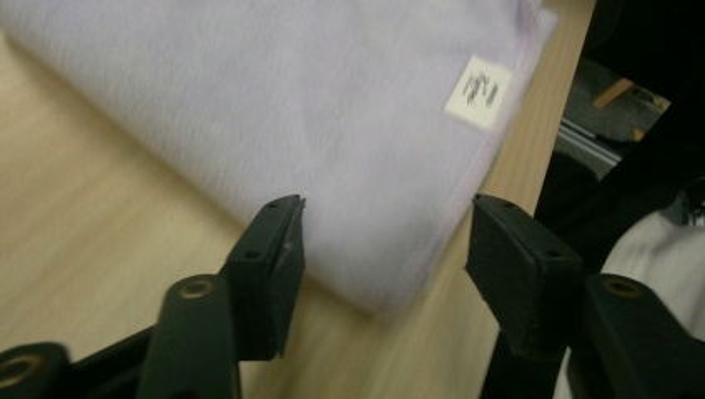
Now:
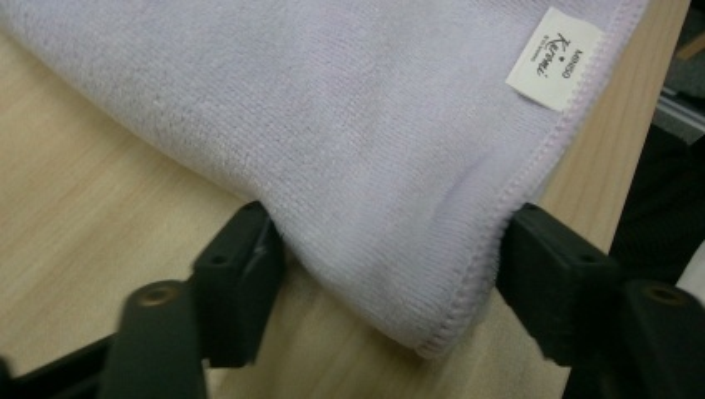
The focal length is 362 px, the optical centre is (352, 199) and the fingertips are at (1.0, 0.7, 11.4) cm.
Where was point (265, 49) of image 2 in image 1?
[258, 90]
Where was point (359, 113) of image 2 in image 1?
[329, 141]
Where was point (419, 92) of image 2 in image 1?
[373, 120]
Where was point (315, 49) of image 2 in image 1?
[294, 91]
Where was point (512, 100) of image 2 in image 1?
[449, 124]
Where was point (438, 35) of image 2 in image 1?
[388, 78]
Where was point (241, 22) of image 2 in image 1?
[241, 68]
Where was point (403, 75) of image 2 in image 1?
[360, 109]
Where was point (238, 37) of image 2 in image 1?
[239, 80]
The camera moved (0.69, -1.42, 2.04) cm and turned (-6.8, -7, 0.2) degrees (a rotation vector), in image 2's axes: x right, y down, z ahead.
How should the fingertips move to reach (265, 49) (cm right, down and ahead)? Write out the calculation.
Match in image 1: (258, 90)
Lens distortion: small
Without the rotation = (258, 90) rotated by (6.8, 7, -0.2) degrees = (301, 45)
Disparity in x = 301 - 265 = 36 px
Pixels from centre = 301 - 352 = -51 px
Depth = (focal length * move right - pixels from centre * move ahead) / disparity = (362 * 0.69 - (-51) * 2.04) / 36 = (249.78 - (-104.04)) / 36 = 353.82 / 36 = 9.8 cm
Right of the camera = (x - centre x) * depth / focal length = (265 - 352) * 9.8 / 362 = -2.4 cm
Down from the camera = (y - centre y) * depth / focal length = (49 - 199) * 9.8 / 362 = -4.1 cm
Offset = (right, down, depth) - fingertips = (-2.4, -4.1, 9.8) - (1.0, 0.7, 11.4) = (-3.4, -4.8, -1.6) cm
Between the fingers? no
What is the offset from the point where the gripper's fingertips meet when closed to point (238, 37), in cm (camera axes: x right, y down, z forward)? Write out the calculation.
Match in image 1: (239, 80)
Lens distortion: small
Without the rotation = (239, 80) rotated by (6.8, 7, -0.2) degrees = (281, 35)
Disparity in x = 281 - 238 = 43 px
Pixels from centre = 281 - 352 = -71 px
Depth = (focal length * move right - pixels from centre * move ahead) / disparity = (362 * 0.69 - (-71) * 2.04) / 43 = (249.78 - (-144.84)) / 43 = 394.62 / 43 = 9.2 cm
Right of the camera = (x - centre x) * depth / focal length = (238 - 352) * 9.2 / 362 = -2.9 cm
Down from the camera = (y - centre y) * depth / focal length = (37 - 199) * 9.2 / 362 = -4.1 cm
Offset = (right, down, depth) - fingertips = (-2.9, -4.1, 9.2) - (1.0, 0.7, 11.4) = (-3.9, -4.8, -2.2) cm
Between the fingers? no
